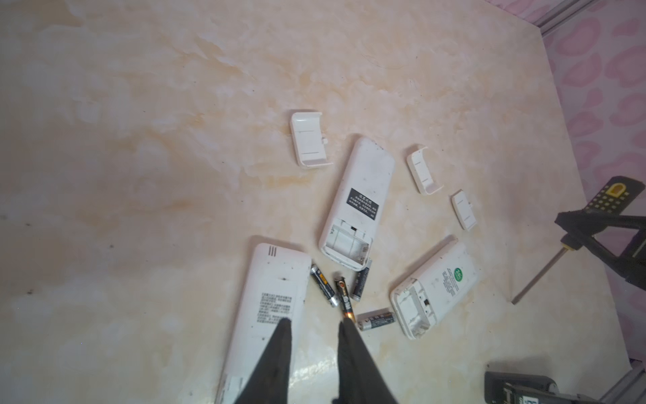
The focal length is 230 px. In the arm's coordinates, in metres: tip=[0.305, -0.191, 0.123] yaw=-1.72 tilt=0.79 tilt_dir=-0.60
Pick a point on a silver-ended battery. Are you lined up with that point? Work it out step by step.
Silver-ended battery: pixel (384, 318)
Going straight down, the gripper lands at: (262, 296)
Error right in the picture ≈ 0.130 m
Error up in the picture ≈ -0.031 m
Picture right, in the arm's axes = (cos(yaw), sin(yaw)) = (cos(-1.72), sin(-1.72)) = (-0.149, -0.989)
Picture up, in the arm's axes = (-sin(yaw), cos(yaw)) = (0.989, -0.149)
Move = error right × picture right + error up × picture up = 0.130 × (-0.149, -0.989) + (-0.031) × (0.989, -0.149) = (-0.050, -0.124) m
New position = tip + move = (0.305, -0.191) + (-0.050, -0.124) = (0.255, -0.315) m
Distance to move = √((-0.050)² + (-0.124)²) = 0.134 m
Lined up (within 0.02 m)? 0.134 ≥ 0.02, so no
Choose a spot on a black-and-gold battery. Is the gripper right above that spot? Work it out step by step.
Black-and-gold battery: pixel (339, 281)
Going straight down, the gripper lands at: (262, 296)
Error right in the picture ≈ 0.077 m
Error up in the picture ≈ 0.007 m
Picture right, in the arm's axes = (cos(yaw), sin(yaw)) = (cos(-1.72), sin(-1.72)) = (-0.149, -0.989)
Picture up, in the arm's axes = (-sin(yaw), cos(yaw)) = (0.989, -0.149)
Move = error right × picture right + error up × picture up = 0.077 × (-0.149, -0.989) + 0.007 × (0.989, -0.149) = (-0.005, -0.077) m
New position = tip + move = (0.305, -0.191) + (-0.005, -0.077) = (0.300, -0.268) m
Distance to move = √((-0.005)² + (-0.077)²) = 0.077 m
Lined up (within 0.02 m)? 0.077 ≥ 0.02, so no
